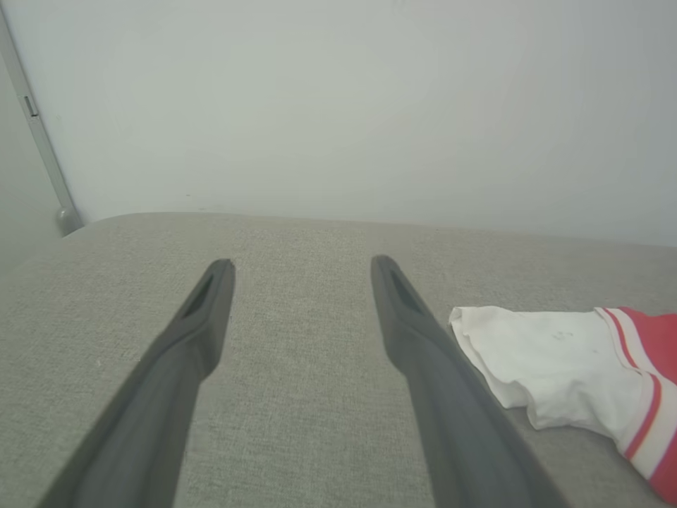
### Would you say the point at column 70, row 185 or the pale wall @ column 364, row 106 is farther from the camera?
The point at column 70, row 185 is farther.

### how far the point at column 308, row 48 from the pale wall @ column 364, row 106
The distance is about 12.1 cm.

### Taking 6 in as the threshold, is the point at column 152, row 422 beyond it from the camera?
No

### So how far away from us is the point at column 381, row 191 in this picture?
Around 61.4 cm.

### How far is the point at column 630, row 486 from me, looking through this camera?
About 17.9 cm from the camera.

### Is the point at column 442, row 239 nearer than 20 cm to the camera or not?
No

